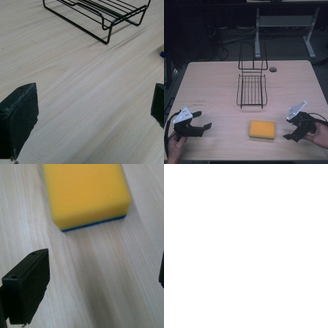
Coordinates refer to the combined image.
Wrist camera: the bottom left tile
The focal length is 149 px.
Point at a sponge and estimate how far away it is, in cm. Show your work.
Position in the image: (85, 192)
Endpoints: (49, 198), (127, 184)
Span in pixels = sqrt((127 - 49)**2 + (198 - 184)**2) = 79 px
Physical span ~ 6.9 cm
Depth = focal length * physical span / span in pixels = 149 * 6.9 / 79 = 13.0 cm
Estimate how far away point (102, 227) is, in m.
0.156
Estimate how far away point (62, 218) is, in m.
0.127
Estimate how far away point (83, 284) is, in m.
0.146
